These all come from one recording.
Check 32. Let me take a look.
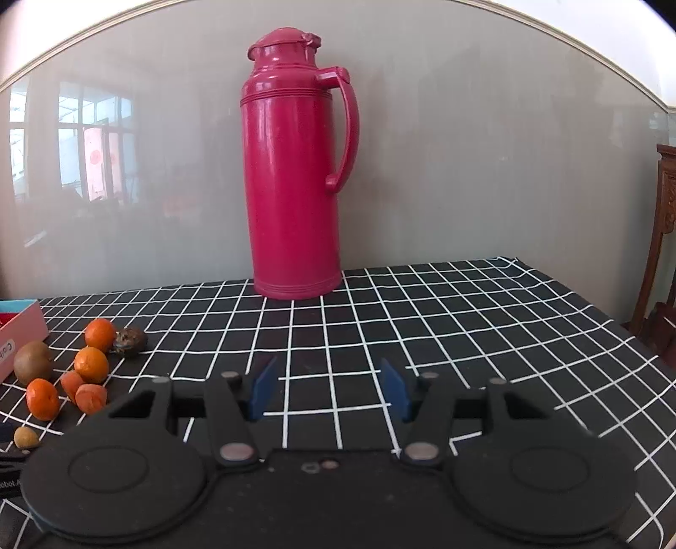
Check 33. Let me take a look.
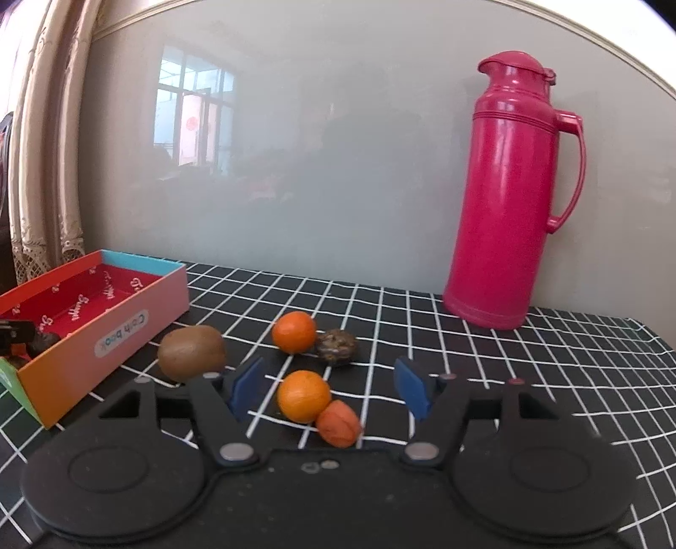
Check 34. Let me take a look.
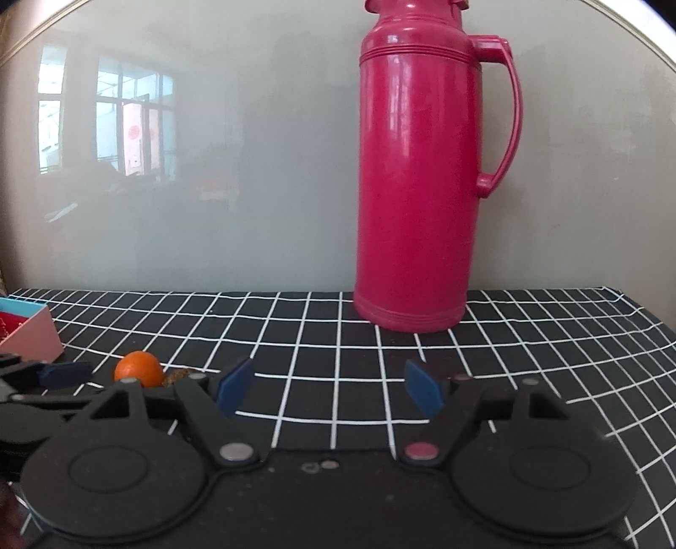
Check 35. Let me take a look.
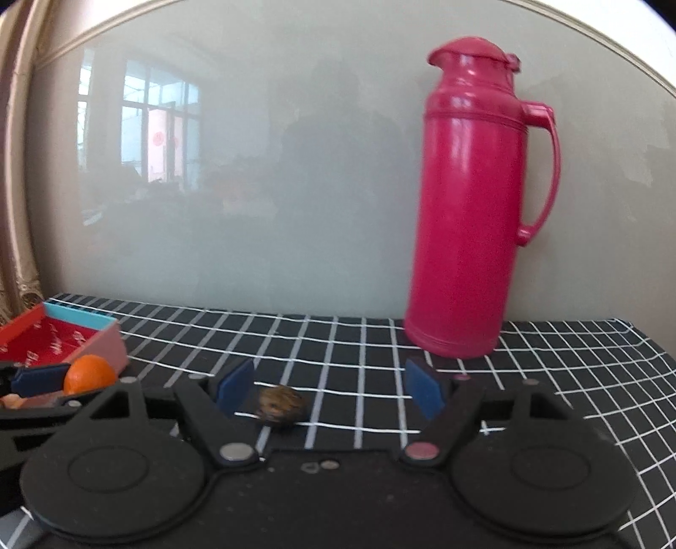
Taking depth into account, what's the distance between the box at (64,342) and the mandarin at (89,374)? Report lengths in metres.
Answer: 0.284m.
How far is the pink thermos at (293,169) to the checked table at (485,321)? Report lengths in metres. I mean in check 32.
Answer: 0.307m.
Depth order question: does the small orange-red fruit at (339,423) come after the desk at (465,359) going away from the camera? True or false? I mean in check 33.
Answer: False.
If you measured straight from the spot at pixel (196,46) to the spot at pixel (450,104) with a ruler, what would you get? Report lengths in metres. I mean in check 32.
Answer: 0.463m.
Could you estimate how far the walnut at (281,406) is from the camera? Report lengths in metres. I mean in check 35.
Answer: 0.251m.
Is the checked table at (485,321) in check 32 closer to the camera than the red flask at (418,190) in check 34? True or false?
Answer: False.
